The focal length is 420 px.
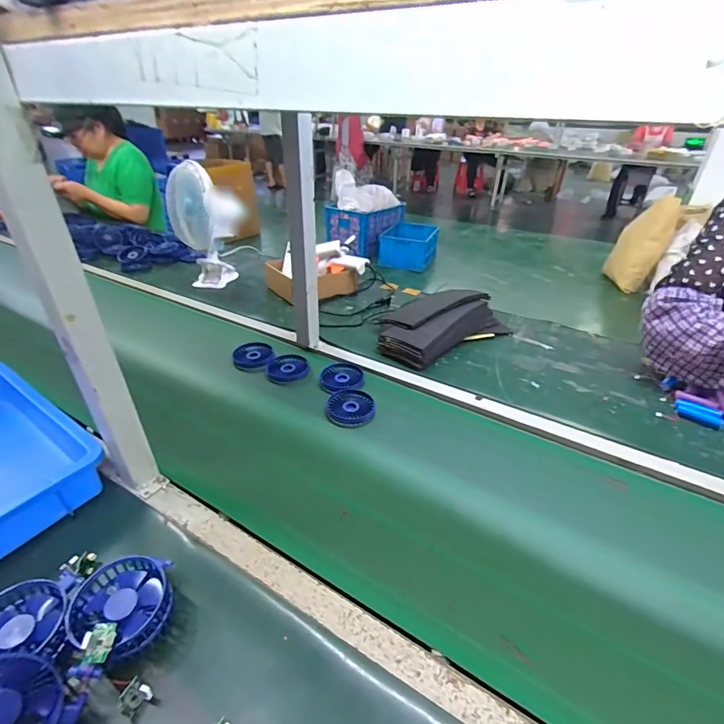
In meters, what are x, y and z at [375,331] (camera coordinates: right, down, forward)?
(0.031, -0.072, 1.001)

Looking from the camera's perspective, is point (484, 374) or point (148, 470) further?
point (484, 374)

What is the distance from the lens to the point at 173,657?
0.44m

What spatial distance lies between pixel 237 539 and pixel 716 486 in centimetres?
68.7

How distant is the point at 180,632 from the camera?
45.7 cm

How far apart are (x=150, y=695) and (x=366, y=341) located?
0.72 metres

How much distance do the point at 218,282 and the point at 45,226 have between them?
86.2 centimetres

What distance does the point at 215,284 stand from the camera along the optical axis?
124.0 cm

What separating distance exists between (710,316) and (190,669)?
94.1 cm

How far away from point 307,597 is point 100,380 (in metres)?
0.36

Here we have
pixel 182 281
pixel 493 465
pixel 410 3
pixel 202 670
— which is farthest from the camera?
pixel 182 281

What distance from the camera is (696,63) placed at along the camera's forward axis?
0.15 m

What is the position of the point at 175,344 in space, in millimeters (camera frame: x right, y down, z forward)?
(-318, -30, 710)

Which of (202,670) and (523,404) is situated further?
(523,404)

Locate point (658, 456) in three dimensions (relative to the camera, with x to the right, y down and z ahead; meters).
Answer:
(0.469, 0.149, 0.660)

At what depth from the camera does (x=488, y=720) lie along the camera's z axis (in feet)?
1.25

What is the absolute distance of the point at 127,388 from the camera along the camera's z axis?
0.56 m

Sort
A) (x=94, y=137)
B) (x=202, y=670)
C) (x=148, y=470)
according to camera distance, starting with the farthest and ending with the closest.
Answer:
(x=94, y=137), (x=148, y=470), (x=202, y=670)

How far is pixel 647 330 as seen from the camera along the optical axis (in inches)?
31.47

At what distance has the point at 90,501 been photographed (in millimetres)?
601

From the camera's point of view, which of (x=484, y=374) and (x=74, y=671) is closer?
(x=74, y=671)

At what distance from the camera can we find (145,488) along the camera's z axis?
608 mm

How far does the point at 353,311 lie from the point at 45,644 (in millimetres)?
856
